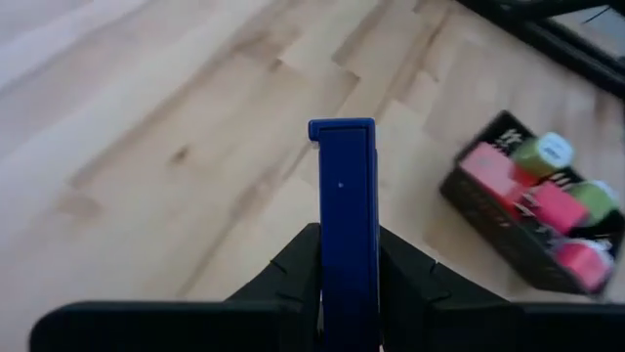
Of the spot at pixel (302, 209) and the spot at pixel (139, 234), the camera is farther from the spot at pixel (302, 209).
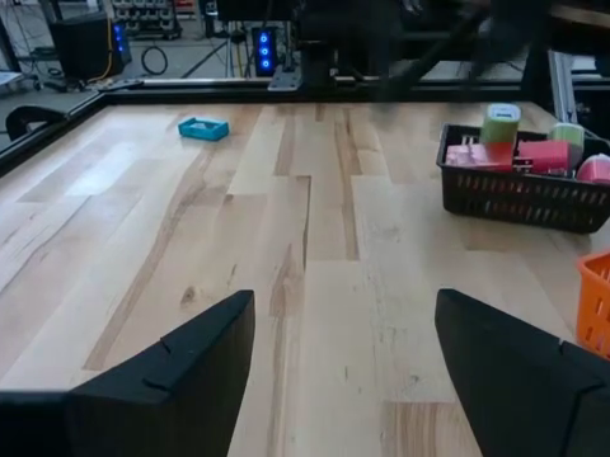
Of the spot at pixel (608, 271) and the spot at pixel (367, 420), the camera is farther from the spot at pixel (608, 271).
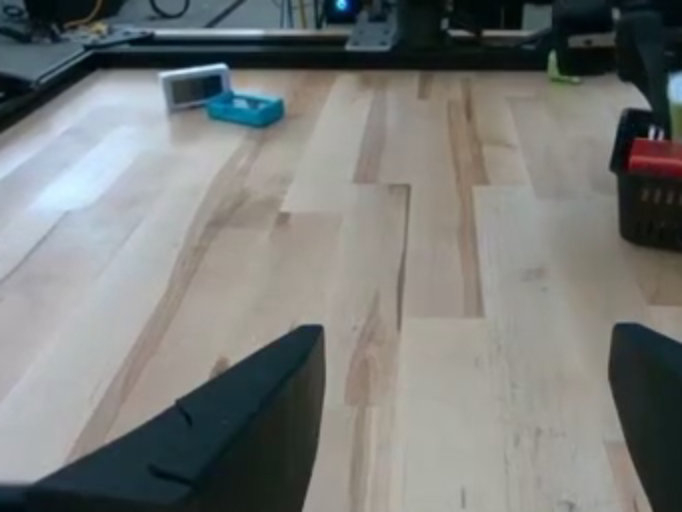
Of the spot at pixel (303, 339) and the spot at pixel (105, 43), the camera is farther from the spot at pixel (105, 43).
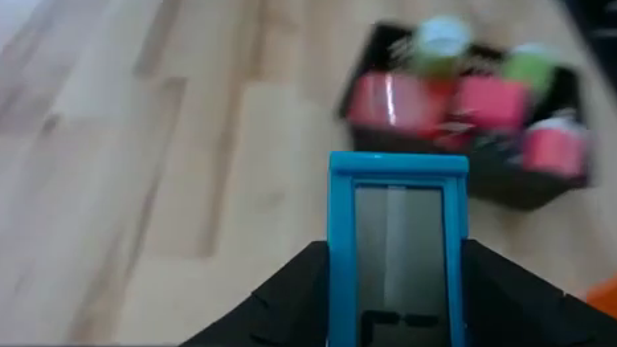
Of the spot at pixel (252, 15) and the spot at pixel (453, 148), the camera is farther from the spot at pixel (252, 15).
